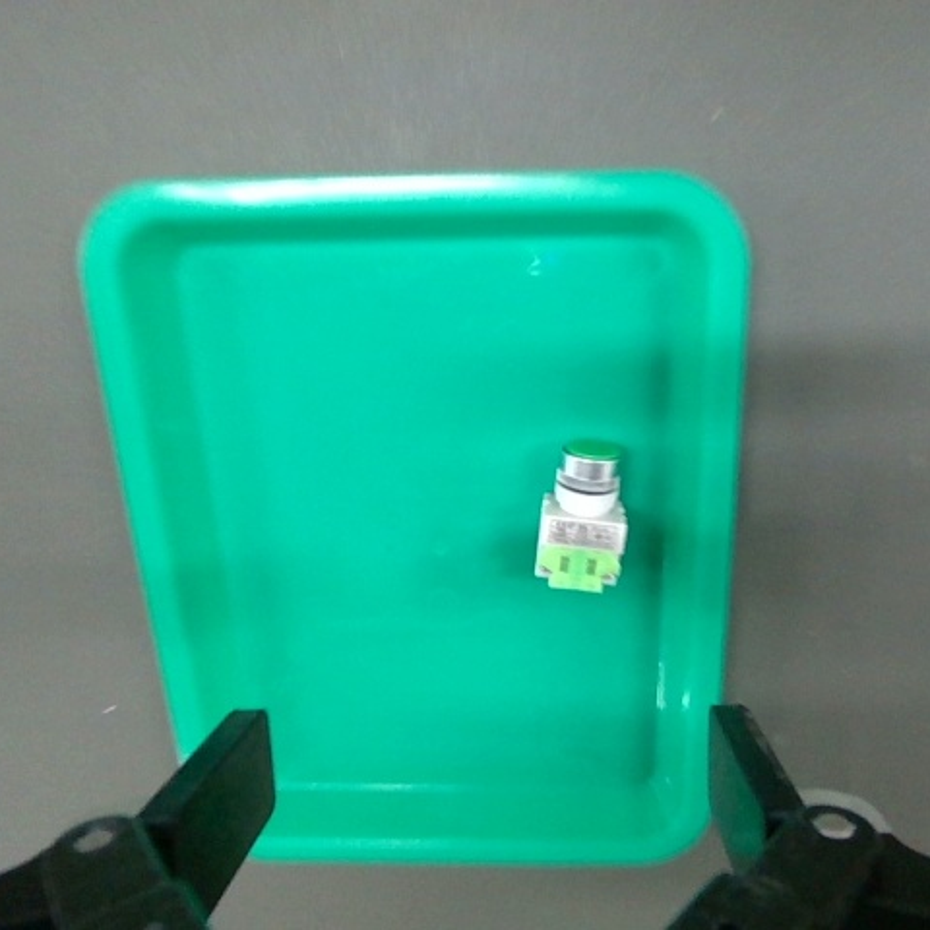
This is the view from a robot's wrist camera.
The span of the green tray at (351, 367) from edge to edge is 10.3 inches.
The estimated depth of the green tray at (351, 367) from the camera is 13.1 inches.
